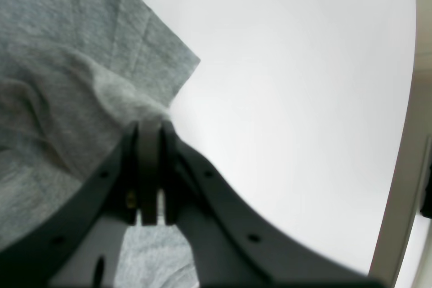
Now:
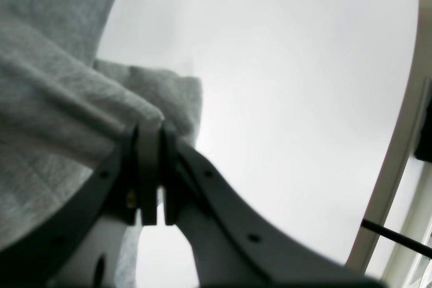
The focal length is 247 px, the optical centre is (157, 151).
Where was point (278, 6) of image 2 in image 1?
[260, 119]
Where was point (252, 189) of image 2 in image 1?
hidden
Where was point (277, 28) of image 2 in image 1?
[261, 134]
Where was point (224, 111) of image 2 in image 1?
hidden
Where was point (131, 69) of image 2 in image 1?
hidden
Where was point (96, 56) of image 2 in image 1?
hidden
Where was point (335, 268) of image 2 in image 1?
on the gripper
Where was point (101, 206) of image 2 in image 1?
on the gripper
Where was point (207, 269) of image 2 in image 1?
on the gripper
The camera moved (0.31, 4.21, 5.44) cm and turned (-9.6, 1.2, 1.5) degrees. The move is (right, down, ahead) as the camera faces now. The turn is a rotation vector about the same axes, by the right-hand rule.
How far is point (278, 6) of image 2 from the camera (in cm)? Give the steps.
In image 1: (260, 119)
Lens distortion: small
With the camera's turn undone = (260, 119) rotated by (9.6, -1.2, -1.5) degrees = (256, 73)
Parallax in y = 73 - 6 = 67 px
Pixels from centre = 73 - 151 = -78 px
Depth = (focal length * move down - pixels from centre * move ahead) / parallax = (247 * 4.21 - (-78) * 5.44) / 67 = (1039.87 - (-424.32)) / 67 = 1464.19 / 67 = 21.9 cm
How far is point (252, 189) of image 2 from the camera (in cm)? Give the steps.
In image 1: hidden, so can't triangulate
Depth ≈ 26.3 cm
